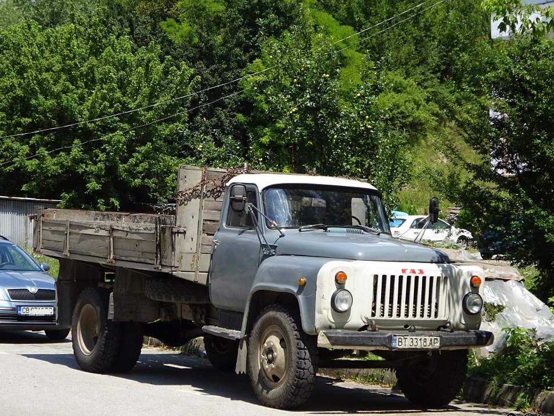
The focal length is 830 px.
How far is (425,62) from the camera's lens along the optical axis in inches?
2155

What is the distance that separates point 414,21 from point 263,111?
78.5 feet

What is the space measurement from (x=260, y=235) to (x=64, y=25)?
33908 millimetres

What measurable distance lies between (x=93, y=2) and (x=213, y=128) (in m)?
31.1

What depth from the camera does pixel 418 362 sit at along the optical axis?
8.72 metres

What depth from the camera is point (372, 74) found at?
1824 cm

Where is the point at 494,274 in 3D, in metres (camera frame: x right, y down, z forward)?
(3.06, 0.93, 11.74)

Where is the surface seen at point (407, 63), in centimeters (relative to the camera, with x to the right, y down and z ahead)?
(835, -923, 5325)

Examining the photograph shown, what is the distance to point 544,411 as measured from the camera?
8.18 meters

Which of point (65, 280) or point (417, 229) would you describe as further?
point (417, 229)

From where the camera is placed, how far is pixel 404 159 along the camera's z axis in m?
16.7

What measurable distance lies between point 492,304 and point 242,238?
4127 millimetres

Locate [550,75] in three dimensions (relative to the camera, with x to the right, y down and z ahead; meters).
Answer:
(4.03, -1.95, 12.27)

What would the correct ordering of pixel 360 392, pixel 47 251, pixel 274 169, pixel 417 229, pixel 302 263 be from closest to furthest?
pixel 302 263 → pixel 360 392 → pixel 47 251 → pixel 274 169 → pixel 417 229

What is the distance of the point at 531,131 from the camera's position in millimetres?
12171

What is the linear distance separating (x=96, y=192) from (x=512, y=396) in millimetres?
30740

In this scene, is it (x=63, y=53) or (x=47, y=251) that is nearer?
(x=47, y=251)

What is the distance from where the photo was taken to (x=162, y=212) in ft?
39.2

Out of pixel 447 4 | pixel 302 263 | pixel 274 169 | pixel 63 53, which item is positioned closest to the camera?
pixel 302 263

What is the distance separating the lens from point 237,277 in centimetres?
881

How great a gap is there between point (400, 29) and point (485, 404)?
163 feet

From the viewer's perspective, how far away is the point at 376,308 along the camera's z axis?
772 centimetres

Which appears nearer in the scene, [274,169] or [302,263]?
[302,263]
